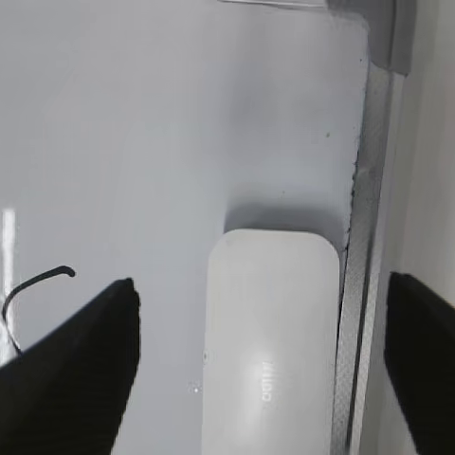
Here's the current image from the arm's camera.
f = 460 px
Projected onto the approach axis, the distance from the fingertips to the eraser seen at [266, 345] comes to 9.4 cm.
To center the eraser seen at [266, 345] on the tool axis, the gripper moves 0.5 cm right and 9.3 cm down.
